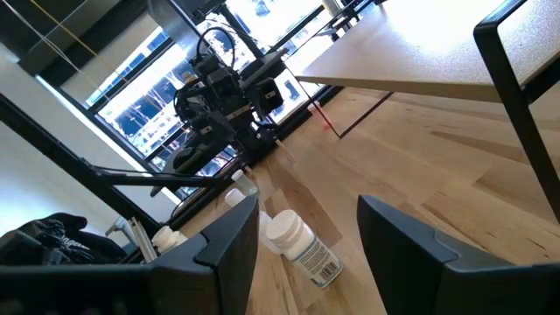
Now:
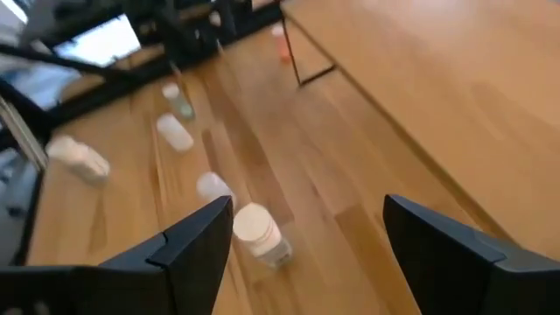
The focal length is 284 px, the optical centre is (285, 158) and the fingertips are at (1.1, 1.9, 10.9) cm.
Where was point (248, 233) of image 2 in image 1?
[275, 231]
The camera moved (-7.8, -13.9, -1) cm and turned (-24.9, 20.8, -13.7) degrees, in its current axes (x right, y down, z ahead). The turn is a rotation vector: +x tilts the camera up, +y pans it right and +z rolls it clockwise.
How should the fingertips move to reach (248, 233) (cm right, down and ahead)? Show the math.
Same point in image 1: (275, 231)
Lens distortion: small
Without the rotation = (275, 231) rotated by (24.9, -20.8, 13.7) degrees = (162, 88)
Shift in y = 88 - 233 = -145 px
Pixels from centre = 88 - 158 = -70 px
Depth = (focal length * move down - pixels from centre * move ahead) / shift = (284 * (-13.9) - (-70) * (-1)) / (-145) = (-3947.6 - 70) / (-145) = -4017.6 / (-145) = 27.7 cm
Right of the camera = (x - centre x) * depth / focal length = (248 - 285) * 27.7 / 284 = -3.6 cm
Down from the camera = (y - centre y) * depth / focal length = (233 - 158) * 27.7 / 284 = 7.3 cm
Offset = (right, down, depth) - fingertips = (-3.6, 7.3, 27.7) - (1.1, 1.9, 10.9) = (-4.7, 5.4, 16.8) cm
Between the fingers? no
